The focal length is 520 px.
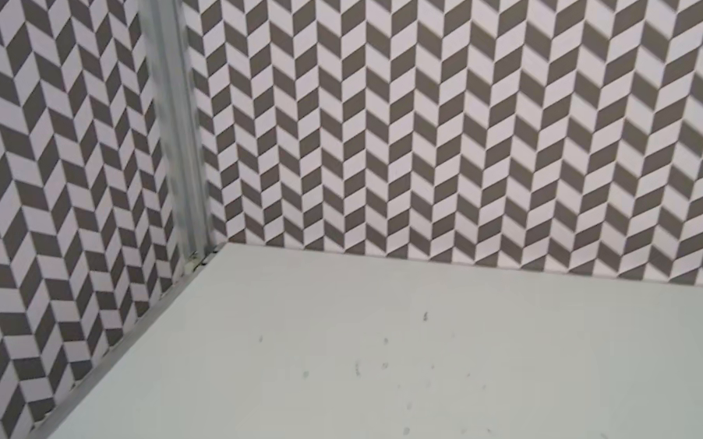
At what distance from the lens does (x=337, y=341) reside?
45.1 cm

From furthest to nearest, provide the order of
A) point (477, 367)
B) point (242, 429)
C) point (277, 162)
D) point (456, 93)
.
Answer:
point (277, 162), point (456, 93), point (477, 367), point (242, 429)

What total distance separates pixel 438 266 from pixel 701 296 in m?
0.26

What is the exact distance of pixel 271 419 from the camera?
369mm

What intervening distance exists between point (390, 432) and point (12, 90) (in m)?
0.37

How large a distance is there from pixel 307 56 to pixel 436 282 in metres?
0.25

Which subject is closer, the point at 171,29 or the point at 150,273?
the point at 171,29

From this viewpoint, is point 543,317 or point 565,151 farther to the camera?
point 565,151

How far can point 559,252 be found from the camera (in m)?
0.56

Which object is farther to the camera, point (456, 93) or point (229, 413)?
point (456, 93)

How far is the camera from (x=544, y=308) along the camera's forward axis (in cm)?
50.2

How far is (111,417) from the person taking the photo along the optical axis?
36.9 cm

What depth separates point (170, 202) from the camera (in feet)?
2.06

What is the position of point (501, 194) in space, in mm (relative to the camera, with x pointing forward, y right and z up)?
(549, 157, 22)

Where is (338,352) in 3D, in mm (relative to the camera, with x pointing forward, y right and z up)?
(439, -10, -108)

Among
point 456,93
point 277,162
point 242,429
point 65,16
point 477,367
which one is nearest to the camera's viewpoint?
point 242,429

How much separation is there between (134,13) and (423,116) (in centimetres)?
31.3

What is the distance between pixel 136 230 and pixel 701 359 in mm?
546

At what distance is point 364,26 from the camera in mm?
515

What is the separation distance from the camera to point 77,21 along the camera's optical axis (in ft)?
1.52

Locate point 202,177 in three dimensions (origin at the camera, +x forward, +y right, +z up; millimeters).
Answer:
(612, -173, 42)

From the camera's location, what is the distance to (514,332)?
0.47 metres

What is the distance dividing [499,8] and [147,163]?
0.39 meters
